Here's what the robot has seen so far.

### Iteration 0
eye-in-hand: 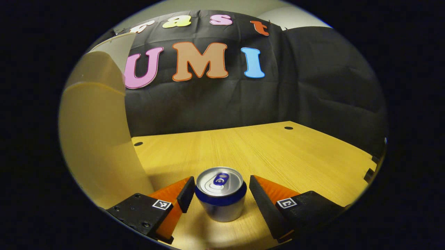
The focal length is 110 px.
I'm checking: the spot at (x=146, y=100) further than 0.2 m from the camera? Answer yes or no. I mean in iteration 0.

Yes

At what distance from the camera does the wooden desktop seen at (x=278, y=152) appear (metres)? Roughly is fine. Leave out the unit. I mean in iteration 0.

0.35


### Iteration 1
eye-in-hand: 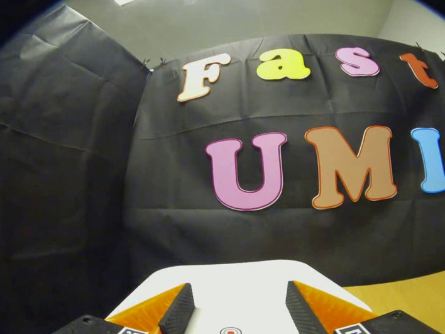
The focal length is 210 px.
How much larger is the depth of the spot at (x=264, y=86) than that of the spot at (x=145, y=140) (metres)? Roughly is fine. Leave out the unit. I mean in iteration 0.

0.13

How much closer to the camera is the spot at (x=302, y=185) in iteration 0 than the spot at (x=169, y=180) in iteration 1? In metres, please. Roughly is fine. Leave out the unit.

0.60

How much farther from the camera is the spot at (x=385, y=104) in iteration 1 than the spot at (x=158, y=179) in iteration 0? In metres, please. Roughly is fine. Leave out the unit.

0.29

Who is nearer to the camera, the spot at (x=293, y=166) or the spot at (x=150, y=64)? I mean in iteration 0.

spot at (x=293, y=166)

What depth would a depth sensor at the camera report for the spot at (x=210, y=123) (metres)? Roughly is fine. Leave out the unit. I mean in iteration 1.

0.77

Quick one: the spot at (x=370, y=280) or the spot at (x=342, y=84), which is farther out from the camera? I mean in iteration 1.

spot at (x=342, y=84)

